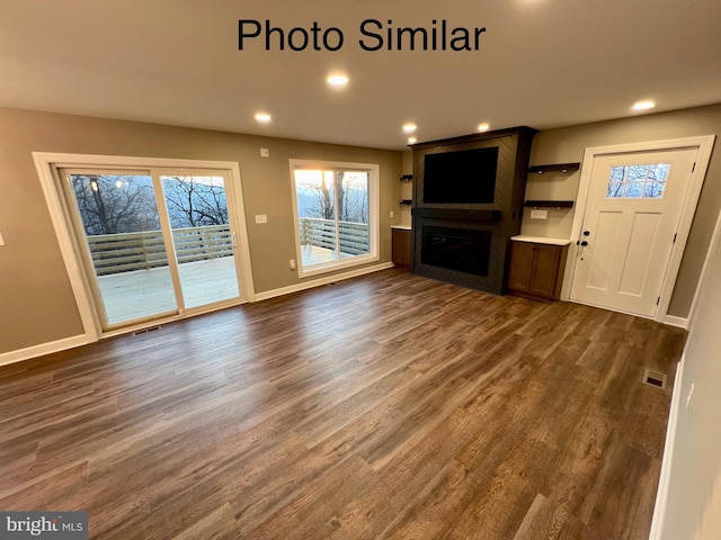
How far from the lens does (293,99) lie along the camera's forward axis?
8.27ft

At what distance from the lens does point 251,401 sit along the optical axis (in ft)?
7.25

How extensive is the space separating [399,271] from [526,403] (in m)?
3.87

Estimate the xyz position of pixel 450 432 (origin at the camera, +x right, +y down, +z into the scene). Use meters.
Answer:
(0.61, 1.10, 1.89)

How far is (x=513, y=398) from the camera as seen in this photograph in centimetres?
217

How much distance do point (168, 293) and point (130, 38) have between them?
3416 mm

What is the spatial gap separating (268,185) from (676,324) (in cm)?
552

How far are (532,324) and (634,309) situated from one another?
1.43 meters

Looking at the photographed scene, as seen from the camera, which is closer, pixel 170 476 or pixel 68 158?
pixel 170 476

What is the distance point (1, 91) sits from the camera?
7.07 feet

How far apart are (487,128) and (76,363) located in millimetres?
5515

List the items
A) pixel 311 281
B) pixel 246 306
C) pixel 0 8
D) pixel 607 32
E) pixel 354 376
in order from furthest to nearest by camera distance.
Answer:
pixel 311 281, pixel 246 306, pixel 354 376, pixel 607 32, pixel 0 8

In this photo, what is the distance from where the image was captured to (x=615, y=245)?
11.7ft

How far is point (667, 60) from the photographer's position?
182cm

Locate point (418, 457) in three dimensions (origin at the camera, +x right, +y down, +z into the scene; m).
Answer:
(0.36, 1.15, 1.71)

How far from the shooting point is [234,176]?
3.85m

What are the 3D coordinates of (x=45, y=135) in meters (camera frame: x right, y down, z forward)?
(-3.03, -1.30, 2.68)

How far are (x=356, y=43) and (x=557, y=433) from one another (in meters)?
2.76

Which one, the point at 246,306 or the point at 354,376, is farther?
the point at 246,306

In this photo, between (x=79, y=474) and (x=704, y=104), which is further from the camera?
(x=704, y=104)

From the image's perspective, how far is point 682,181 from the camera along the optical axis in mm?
3068

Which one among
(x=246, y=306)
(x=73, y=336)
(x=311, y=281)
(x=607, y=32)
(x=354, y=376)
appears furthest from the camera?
(x=311, y=281)

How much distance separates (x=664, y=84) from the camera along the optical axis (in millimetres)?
2248
